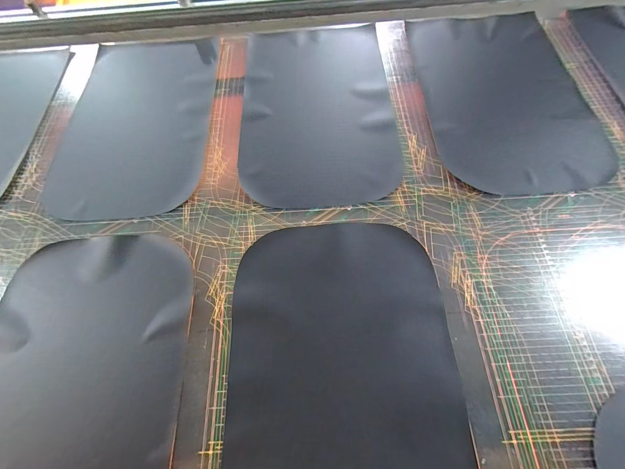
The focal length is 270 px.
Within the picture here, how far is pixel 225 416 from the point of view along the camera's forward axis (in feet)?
1.231

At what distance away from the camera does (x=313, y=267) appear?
1.554 ft

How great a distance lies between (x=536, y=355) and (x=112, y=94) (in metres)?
0.952

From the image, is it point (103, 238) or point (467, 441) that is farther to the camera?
point (103, 238)

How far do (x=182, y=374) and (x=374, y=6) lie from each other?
93.4 centimetres

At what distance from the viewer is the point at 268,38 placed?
66.8 cm

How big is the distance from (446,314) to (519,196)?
0.263m

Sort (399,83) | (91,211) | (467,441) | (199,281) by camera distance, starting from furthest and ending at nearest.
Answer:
(399,83) > (91,211) > (199,281) > (467,441)

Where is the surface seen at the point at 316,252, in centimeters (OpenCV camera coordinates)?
(0.7, 3.1, 47.8)

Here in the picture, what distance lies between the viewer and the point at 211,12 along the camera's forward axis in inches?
27.85

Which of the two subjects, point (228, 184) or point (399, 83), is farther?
point (399, 83)

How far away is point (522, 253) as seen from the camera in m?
0.438

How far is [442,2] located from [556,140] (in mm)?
468

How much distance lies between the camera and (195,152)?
1.873ft

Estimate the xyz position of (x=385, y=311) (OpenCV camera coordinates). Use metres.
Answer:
(0.122, 0.128, 0.449)

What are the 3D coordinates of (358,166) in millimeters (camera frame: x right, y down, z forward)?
(90, -133, 529)

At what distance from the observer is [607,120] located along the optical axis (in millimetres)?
541

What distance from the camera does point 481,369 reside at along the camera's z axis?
380mm

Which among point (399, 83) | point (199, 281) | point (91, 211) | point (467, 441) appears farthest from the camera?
point (399, 83)

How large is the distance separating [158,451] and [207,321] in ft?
0.569

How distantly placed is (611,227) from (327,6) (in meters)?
0.794

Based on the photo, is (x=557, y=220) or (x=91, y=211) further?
(x=91, y=211)

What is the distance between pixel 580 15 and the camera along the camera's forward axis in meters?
0.659
